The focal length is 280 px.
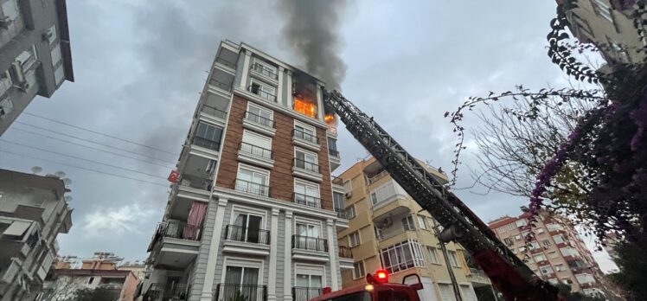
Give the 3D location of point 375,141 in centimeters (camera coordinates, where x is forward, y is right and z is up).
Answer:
(1291, 245, 42)

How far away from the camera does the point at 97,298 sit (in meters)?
35.5

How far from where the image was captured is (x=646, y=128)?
261 cm

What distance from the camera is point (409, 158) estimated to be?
469 inches

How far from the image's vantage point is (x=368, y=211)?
27.8 meters

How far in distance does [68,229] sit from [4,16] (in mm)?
27798

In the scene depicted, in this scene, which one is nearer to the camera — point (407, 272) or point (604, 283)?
point (407, 272)

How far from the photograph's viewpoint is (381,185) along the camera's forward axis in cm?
2805

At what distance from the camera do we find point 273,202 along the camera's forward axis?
55.5 feet

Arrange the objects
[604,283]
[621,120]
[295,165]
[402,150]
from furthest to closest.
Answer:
[604,283] → [295,165] → [402,150] → [621,120]

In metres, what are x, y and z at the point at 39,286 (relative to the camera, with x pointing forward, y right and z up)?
(27.58, -28.39, -13.61)

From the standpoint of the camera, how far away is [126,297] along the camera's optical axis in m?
44.8

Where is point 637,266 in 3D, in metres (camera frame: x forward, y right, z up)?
(12.90, 14.65, -5.44)

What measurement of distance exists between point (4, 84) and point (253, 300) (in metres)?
18.7

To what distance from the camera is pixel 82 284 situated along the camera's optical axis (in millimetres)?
41375

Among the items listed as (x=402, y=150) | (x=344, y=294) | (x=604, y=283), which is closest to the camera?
(x=344, y=294)

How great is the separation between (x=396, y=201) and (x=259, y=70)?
56.0 ft

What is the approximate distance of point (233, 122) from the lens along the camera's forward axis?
19031 millimetres

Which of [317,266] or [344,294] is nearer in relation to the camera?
[344,294]

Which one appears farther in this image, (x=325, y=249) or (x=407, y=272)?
(x=407, y=272)

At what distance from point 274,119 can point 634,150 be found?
2007cm

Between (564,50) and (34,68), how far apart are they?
27.3m

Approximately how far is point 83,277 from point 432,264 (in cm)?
5027
